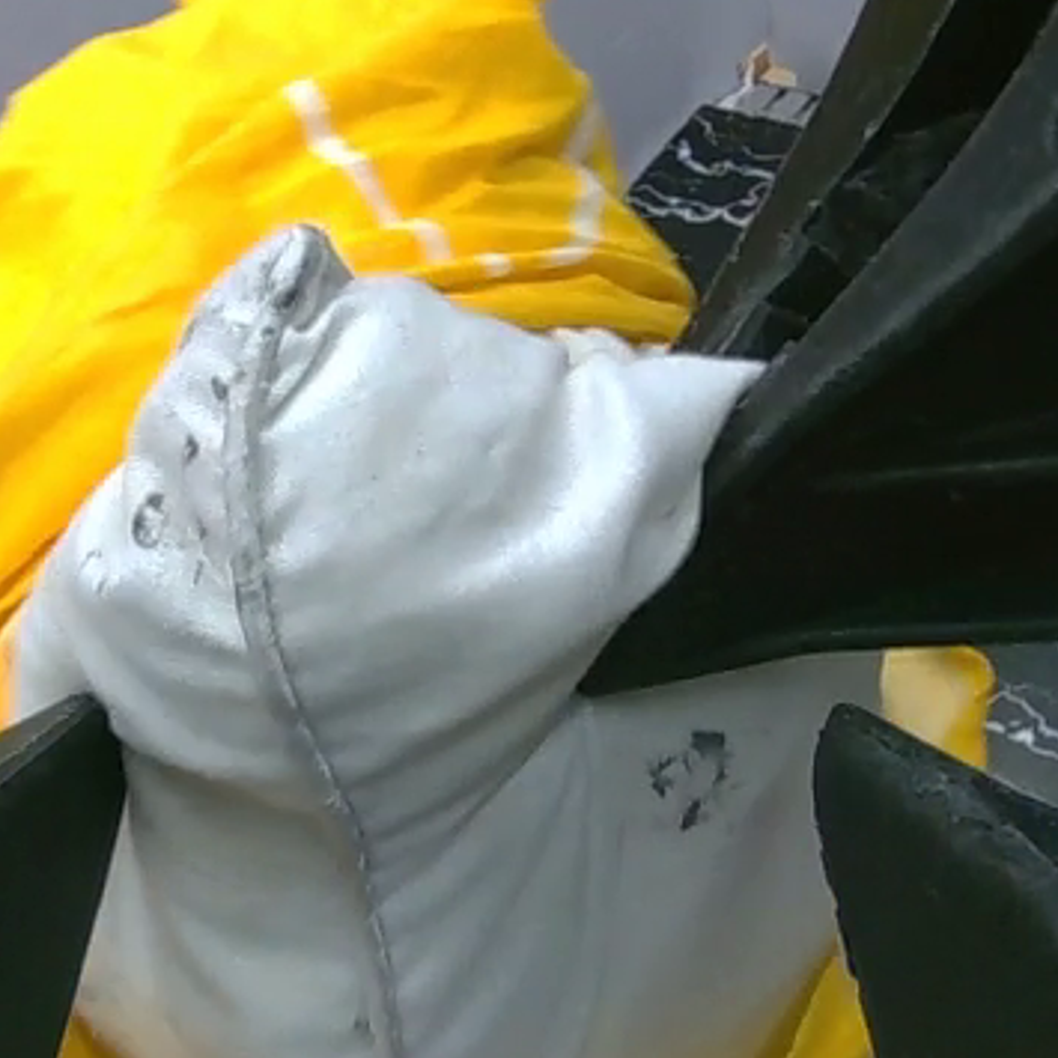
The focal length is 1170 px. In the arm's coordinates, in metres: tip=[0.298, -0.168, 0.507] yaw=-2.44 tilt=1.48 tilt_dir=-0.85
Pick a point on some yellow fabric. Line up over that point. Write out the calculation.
Yellow fabric: pixel (281, 114)
Where the gripper would land: (462, 731)
Error right in the image: about -0.034 m
Error up in the image: about 0.130 m
Image right, in the arm's axes = (cos(yaw), sin(yaw)) = (cos(-2.44), sin(-2.44)) = (-0.764, -0.645)
Image up, in the arm's axes = (-sin(yaw), cos(yaw)) = (0.645, -0.764)
Move = error right * image right + error up * image up = -0.034 * (-0.764, -0.645) + 0.130 * (0.645, -0.764) = (0.110, -0.077) m
Target = tip + move = (0.298, -0.168) + (0.110, -0.077) = (0.408, -0.245) m
Distance to move = sqrt(0.110^2 + (-0.077)^2) = 0.134 m
Lined up to begin with (within 0.02 m)? 0.134 >= 0.02, so no
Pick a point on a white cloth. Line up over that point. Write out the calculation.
White cloth: pixel (460, 931)
Where the gripper would land: (462, 731)
Error right in the image: about -0.002 m
Error up in the image: about -0.024 m
Image right, in the arm's axes = (cos(yaw), sin(yaw)) = (cos(-2.44), sin(-2.44)) = (-0.764, -0.645)
Image up, in the arm's axes = (-sin(yaw), cos(yaw)) = (0.645, -0.764)
Move = error right * image right + error up * image up = -0.002 * (-0.764, -0.645) + (-0.024) * (0.645, -0.764) = (-0.014, 0.020) m
Target = tip + move = (0.298, -0.168) + (-0.014, 0.020) = (0.284, -0.148) m
Distance to move = sqrt((-0.014)^2 + 0.020^2) = 0.024 m
Lined up to begin with (within 0.02 m)? 0.024 >= 0.02, so no
